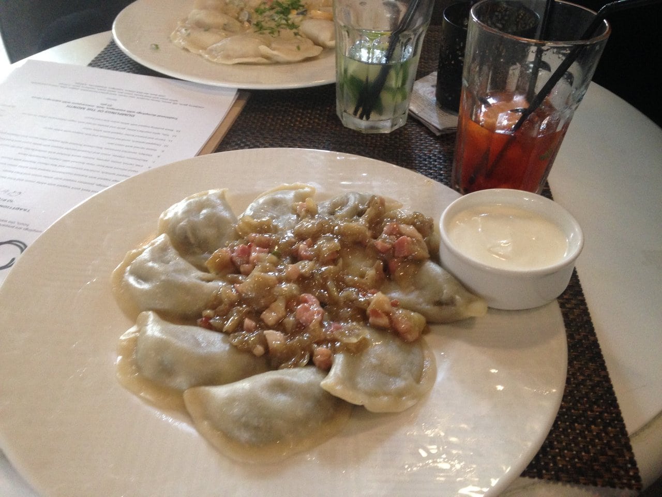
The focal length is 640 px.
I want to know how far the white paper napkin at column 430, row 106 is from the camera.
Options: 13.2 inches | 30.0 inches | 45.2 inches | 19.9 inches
19.9 inches
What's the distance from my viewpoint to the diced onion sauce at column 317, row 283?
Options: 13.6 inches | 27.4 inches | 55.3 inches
13.6 inches
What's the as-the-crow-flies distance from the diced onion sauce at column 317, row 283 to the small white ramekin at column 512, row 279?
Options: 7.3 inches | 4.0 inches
4.0 inches
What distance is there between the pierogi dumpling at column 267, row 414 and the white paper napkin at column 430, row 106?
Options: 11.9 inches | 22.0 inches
11.9 inches
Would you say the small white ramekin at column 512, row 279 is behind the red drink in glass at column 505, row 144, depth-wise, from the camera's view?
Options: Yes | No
No
